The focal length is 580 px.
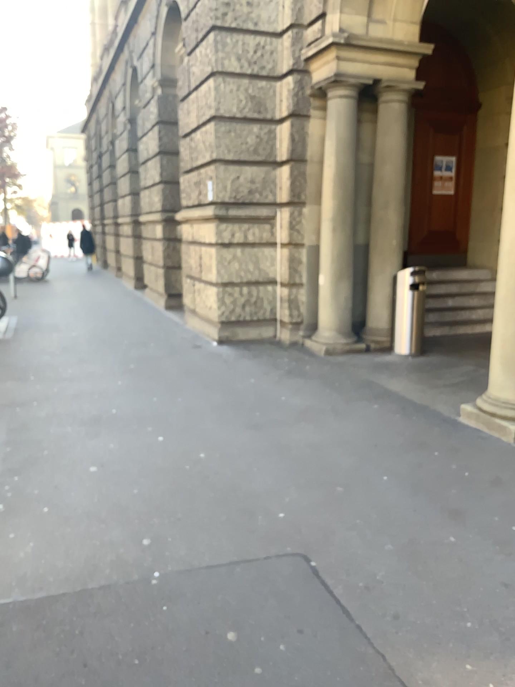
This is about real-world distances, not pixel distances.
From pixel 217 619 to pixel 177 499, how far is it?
1047 mm

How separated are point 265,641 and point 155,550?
2.60 ft

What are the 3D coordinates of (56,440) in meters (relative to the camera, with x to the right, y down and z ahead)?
(-1.41, 0.74, 4.08)

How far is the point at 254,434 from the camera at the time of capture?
425 centimetres

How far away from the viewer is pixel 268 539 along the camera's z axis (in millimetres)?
2865

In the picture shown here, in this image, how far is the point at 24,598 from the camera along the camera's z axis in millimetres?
2385

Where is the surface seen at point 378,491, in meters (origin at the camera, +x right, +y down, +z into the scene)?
(0.71, 0.91, 3.38)

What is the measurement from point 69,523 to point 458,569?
6.29 ft

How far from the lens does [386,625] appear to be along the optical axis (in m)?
2.28

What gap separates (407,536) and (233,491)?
1016mm

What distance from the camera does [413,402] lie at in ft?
16.1

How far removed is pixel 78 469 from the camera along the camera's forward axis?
11.8ft

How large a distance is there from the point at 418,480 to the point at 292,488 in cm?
78

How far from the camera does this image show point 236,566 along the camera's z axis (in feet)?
8.66

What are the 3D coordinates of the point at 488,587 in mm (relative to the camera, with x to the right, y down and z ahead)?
(1006, 1092, 2506)

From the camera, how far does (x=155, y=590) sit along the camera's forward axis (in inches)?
96.4

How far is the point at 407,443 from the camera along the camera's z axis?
13.4 ft
